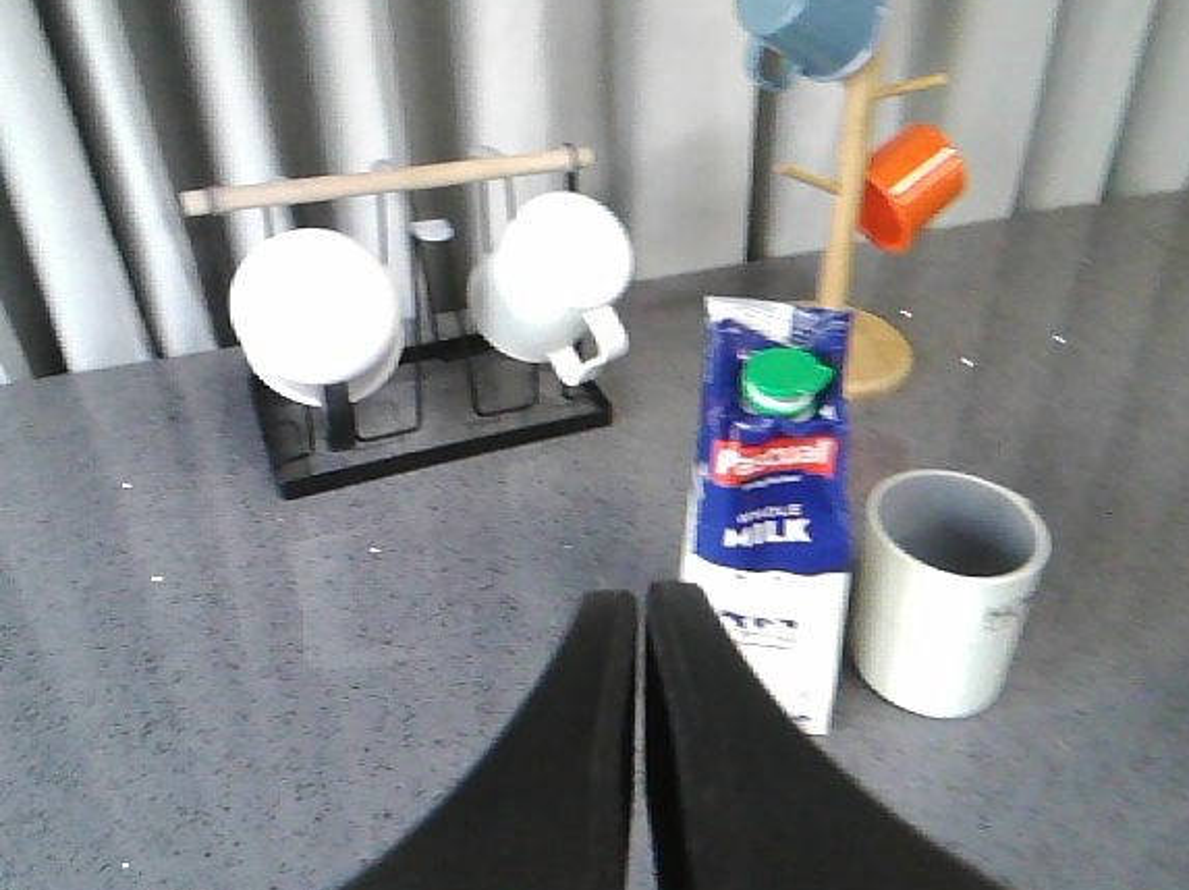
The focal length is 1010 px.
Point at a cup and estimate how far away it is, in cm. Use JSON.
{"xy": [957, 548], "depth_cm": 53.6}
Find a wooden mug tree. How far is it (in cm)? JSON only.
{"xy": [878, 347], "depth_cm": 79.1}
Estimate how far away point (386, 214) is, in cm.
71.9
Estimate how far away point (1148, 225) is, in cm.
100.2
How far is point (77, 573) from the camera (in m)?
0.573
